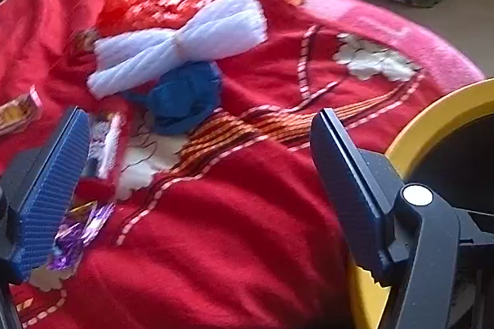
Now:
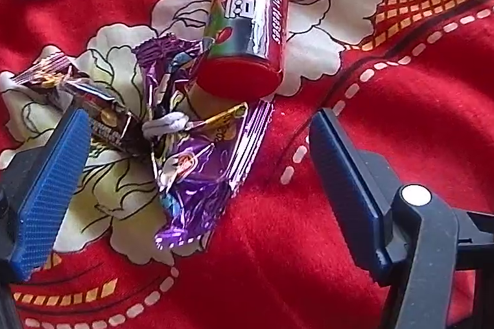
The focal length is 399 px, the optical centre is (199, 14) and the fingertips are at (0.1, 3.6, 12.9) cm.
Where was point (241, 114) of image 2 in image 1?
[91, 207]
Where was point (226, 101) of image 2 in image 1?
[84, 201]
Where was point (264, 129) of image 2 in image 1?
[107, 216]
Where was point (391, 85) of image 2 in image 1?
[181, 190]
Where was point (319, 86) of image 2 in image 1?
[140, 193]
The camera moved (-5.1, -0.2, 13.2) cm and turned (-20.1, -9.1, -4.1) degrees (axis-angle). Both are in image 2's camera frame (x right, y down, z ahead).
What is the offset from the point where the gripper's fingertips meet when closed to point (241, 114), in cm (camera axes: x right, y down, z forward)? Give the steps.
Match in image 1: (91, 207)
Lens distortion: too large to triangulate
Estimated depth ≈ 13.9 cm
Right of the camera = (x - centre x) · depth / focal length = (241 - 199) · 13.9 / 399 = 1.5 cm
Down from the camera = (y - centre y) · depth / focal length = (114 - 14) · 13.9 / 399 = 3.5 cm
Offset = (right, down, depth) - fingertips = (1.5, 3.5, 13.9) - (0.1, 3.6, 12.9) = (1.4, -0.1, 1.0) cm
Between the fingers? maybe
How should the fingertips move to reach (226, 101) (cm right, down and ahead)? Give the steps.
Match in image 1: (84, 201)
Lens distortion: too large to triangulate
Estimated depth ≈ 15.1 cm
Right of the camera = (x - centre x) · depth / focal length = (226 - 199) · 15.1 / 399 = 1.0 cm
Down from the camera = (y - centre y) · depth / focal length = (101 - 14) · 15.1 / 399 = 3.3 cm
Offset = (right, down, depth) - fingertips = (1.0, 3.3, 15.1) - (0.1, 3.6, 12.9) = (0.9, -0.3, 2.2) cm
Between the fingers? no
